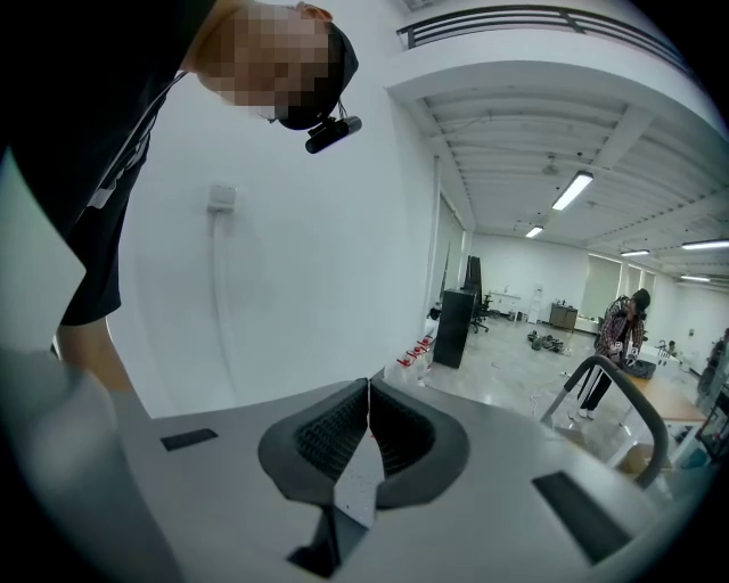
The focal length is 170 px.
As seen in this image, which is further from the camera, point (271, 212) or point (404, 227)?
point (404, 227)

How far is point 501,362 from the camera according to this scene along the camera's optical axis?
7.511 feet

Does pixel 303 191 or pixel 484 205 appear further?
pixel 484 205

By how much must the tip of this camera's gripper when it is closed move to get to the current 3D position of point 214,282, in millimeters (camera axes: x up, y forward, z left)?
(85, 314, 478)

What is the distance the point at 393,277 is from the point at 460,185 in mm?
2534

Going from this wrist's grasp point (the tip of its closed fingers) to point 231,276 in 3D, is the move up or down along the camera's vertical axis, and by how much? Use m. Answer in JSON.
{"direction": "up", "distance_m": 0.109}

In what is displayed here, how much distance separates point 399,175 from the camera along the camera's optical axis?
3.695ft

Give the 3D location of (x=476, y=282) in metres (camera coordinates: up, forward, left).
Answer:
(0.314, 4.649, -3.139)

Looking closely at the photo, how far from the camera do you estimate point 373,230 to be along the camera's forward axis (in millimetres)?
1006

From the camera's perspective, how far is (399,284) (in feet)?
4.651

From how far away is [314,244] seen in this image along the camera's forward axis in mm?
702

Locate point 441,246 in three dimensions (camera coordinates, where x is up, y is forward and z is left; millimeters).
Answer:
(892, 3060, -1325)

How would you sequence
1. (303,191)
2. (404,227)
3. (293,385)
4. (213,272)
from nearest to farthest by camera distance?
(213,272) < (303,191) < (293,385) < (404,227)

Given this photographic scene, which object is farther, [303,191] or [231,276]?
[303,191]

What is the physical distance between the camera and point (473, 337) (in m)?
3.302

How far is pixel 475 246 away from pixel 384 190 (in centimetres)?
503.7

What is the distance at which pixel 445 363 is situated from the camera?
2.240 m

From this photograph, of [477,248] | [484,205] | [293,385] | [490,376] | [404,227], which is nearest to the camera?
[293,385]

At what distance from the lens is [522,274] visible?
413.6cm

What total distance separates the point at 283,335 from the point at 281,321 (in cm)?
6.2

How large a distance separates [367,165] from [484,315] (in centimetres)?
424.5

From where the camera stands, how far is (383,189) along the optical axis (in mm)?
1005

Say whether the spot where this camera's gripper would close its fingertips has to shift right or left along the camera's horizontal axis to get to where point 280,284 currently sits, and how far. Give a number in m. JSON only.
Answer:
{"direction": "left", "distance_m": 0.342}

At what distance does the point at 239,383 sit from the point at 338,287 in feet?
2.014

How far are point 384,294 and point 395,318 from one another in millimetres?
332

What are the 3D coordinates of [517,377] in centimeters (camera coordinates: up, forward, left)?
(-120.9, 186.5, -209.7)

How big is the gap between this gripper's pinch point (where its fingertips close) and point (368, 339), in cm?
111.2
